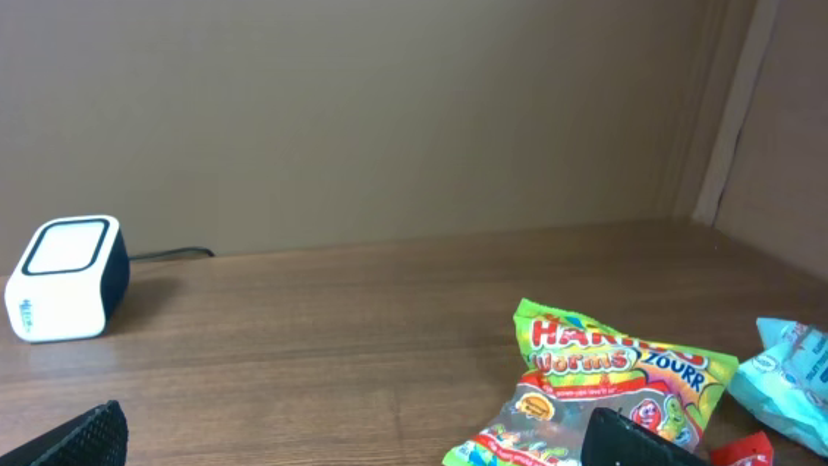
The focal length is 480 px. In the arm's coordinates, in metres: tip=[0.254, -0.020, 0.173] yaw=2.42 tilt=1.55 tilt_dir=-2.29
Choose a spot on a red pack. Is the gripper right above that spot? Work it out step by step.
Red pack: at (742, 459)
Spot straight below the gripper: below the picture
Gap right in the picture ≈ 0.224 m
Gap up in the picture ≈ 0.134 m
Picture right, in the arm's axes = (cos(yaw), sin(yaw)) = (cos(2.42), sin(2.42)) = (-0.751, 0.661)
Picture up, in the arm's axes = (-sin(yaw), cos(yaw)) = (-0.661, -0.751)
Move = gap right × picture right + gap up × picture up = 0.224 × (-0.751, 0.661) + 0.134 × (-0.661, -0.751) = (-0.257, 0.047) m
New position = tip + move = (0.254, -0.020) + (-0.257, 0.047) = (-0.003, 0.027) m
Length of the move = √((-0.257)² + 0.047²) = 0.261 m
Lined up (within 0.02 m)? 0.261 ≥ 0.02, so no
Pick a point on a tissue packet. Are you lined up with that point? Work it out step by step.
Tissue packet: at (780, 380)
Spot straight below the gripper: below the picture
Gap right in the picture ≈ 0.270 m
Gap up in the picture ≈ 0.173 m
Picture right, in the arm's axes = (cos(yaw), sin(yaw)) = (cos(2.42), sin(2.42)) = (-0.751, 0.661)
Picture up, in the arm's axes = (-sin(yaw), cos(yaw)) = (-0.661, -0.751)
Move = gap right × picture right + gap up × picture up = 0.270 × (-0.751, 0.661) + 0.173 × (-0.661, -0.751) = (-0.317, 0.049) m
New position = tip + move = (0.254, -0.020) + (-0.317, 0.049) = (-0.063, 0.029) m
Length of the move = √((-0.317)² + 0.049²) = 0.321 m
Lined up (within 0.02 m)? 0.321 ≥ 0.02, so no
